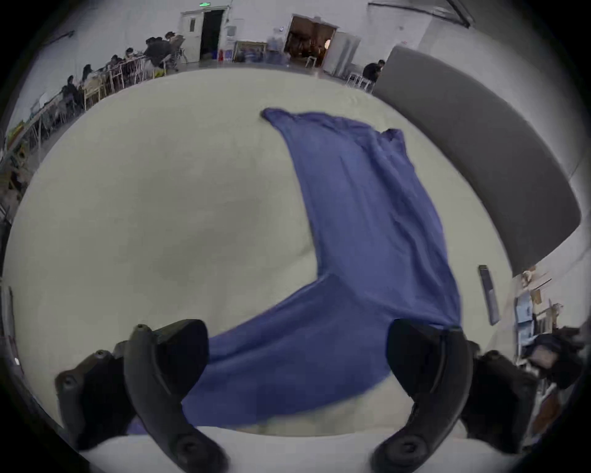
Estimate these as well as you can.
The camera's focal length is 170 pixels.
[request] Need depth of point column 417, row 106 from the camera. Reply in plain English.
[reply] The camera sees point column 417, row 106 at a depth of 68 cm.
